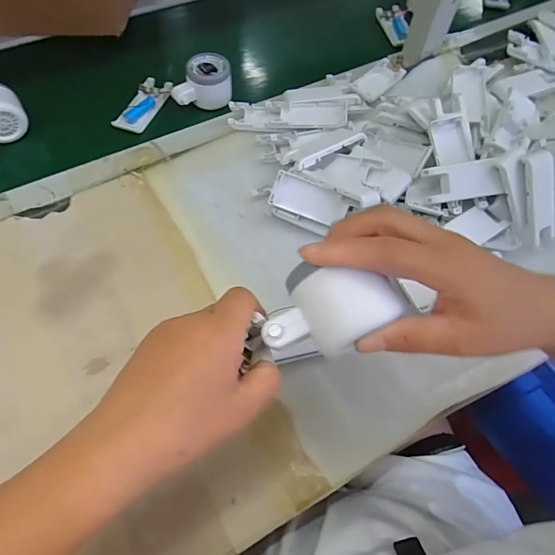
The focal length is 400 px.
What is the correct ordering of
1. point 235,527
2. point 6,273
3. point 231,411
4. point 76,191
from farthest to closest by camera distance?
point 76,191
point 6,273
point 235,527
point 231,411

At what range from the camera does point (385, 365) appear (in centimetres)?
38.1

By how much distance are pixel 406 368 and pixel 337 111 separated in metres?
0.325

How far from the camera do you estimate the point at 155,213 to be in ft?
1.522

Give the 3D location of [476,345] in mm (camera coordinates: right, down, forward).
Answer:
(108, 36, 224)

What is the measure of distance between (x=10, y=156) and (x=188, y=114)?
24.4 cm

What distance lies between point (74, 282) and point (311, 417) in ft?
0.919

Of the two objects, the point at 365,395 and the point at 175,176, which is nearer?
the point at 365,395

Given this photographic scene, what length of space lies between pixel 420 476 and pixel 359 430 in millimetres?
142

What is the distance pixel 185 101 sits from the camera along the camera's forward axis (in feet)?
1.745

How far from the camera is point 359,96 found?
1.792ft

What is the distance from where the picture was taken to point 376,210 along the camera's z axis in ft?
0.773

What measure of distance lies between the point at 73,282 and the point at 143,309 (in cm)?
9.1

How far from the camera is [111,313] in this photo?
403 millimetres

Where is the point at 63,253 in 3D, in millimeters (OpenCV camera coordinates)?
(-238, -26, 440)

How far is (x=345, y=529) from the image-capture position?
37.9 centimetres

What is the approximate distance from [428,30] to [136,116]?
1.457ft

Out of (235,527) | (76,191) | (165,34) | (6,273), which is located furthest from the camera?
(165,34)

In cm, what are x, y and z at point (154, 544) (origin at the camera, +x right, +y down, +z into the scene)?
(-9.6, 20.7, 32.3)

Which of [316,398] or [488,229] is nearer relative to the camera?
[316,398]

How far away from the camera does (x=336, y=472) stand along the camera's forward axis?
13.86 inches

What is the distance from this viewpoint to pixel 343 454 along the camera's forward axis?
0.358 m

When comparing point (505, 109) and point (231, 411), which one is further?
point (505, 109)
